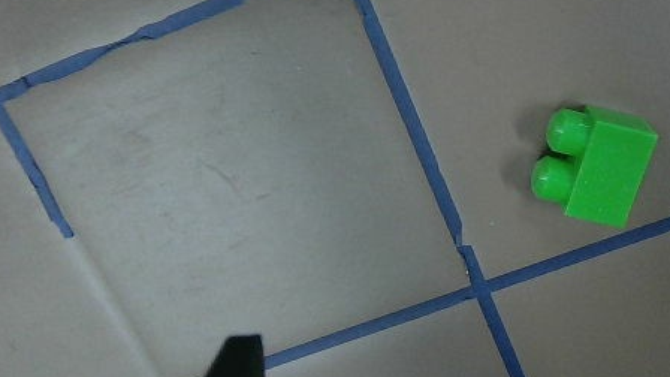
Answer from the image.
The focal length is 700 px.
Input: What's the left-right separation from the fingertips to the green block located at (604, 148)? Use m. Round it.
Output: 0.09 to the right
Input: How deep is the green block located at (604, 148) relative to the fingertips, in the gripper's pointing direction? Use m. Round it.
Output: 0.24
